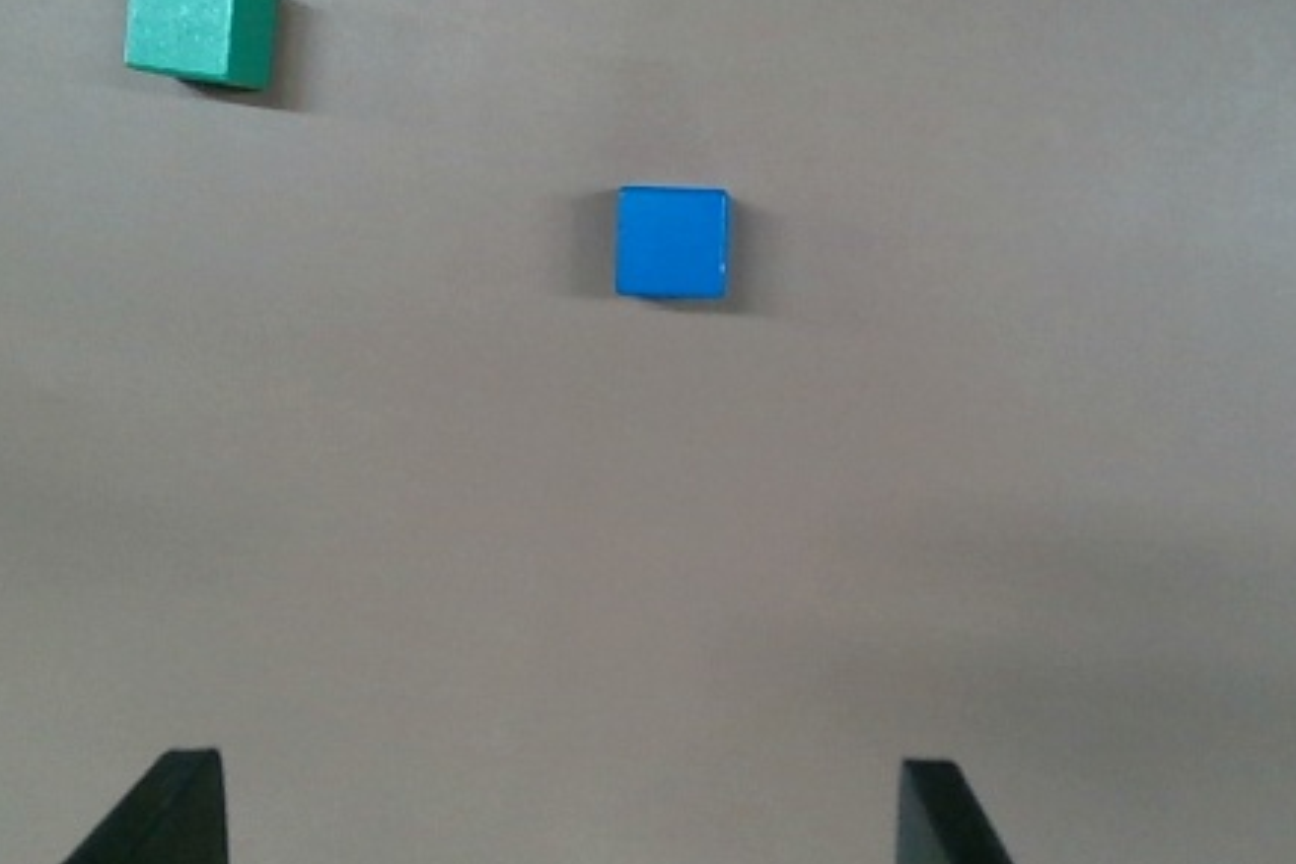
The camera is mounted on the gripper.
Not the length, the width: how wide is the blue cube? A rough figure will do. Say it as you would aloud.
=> Fifty-two millimetres
